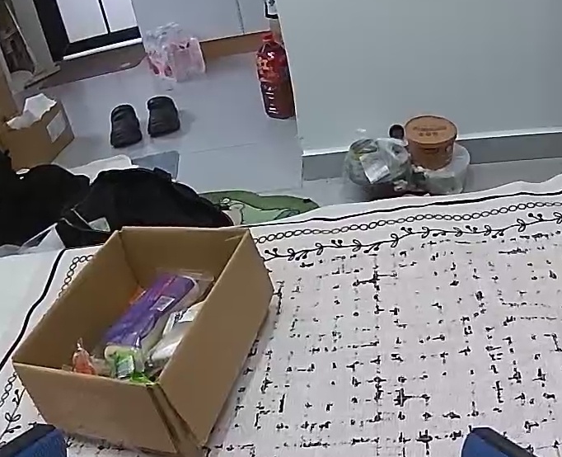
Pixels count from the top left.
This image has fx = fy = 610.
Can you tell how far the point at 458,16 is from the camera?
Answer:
4.7 feet
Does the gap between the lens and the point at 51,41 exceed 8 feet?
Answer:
yes
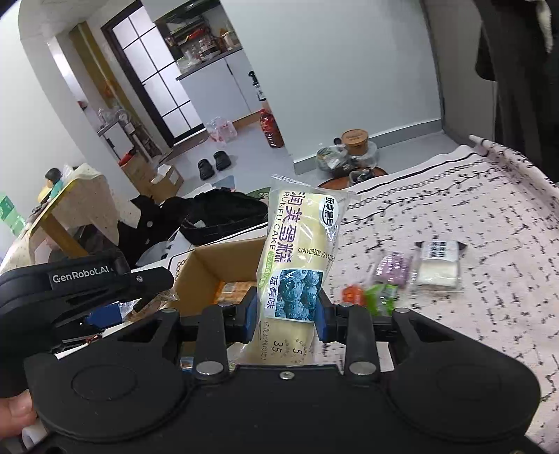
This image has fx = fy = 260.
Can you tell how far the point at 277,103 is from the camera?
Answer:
3.9 feet
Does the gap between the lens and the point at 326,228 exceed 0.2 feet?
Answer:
yes
